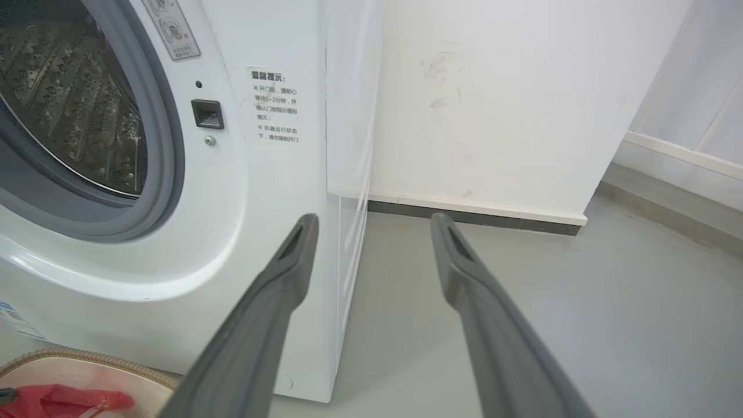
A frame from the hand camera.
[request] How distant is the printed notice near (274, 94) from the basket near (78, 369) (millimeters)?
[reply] It's about 508 mm.
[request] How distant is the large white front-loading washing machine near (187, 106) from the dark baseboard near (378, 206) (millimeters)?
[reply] It's about 775 mm.
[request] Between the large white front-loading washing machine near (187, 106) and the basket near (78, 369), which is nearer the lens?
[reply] Should be the large white front-loading washing machine.
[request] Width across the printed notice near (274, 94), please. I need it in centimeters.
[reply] Roughly 3.5 cm.
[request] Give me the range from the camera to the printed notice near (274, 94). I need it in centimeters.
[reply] Around 19.4 cm.
